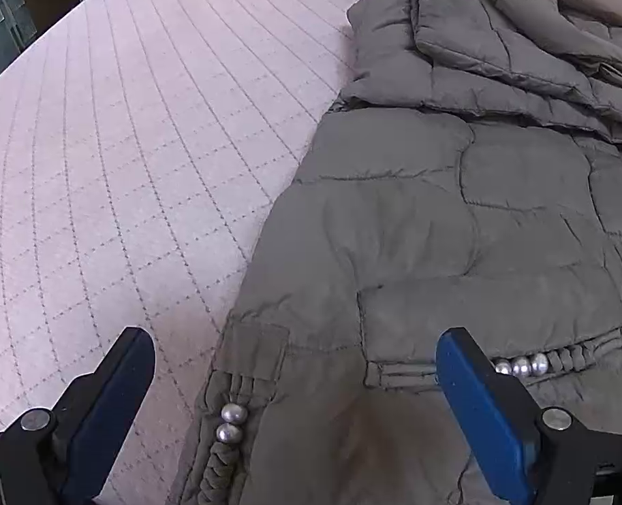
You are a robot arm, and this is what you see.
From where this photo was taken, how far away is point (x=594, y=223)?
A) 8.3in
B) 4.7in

A

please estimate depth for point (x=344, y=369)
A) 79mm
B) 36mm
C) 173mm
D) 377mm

C

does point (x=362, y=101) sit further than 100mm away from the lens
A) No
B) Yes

B

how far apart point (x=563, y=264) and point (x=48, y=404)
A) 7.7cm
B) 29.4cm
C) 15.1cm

B

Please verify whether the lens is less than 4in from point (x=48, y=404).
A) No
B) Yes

A

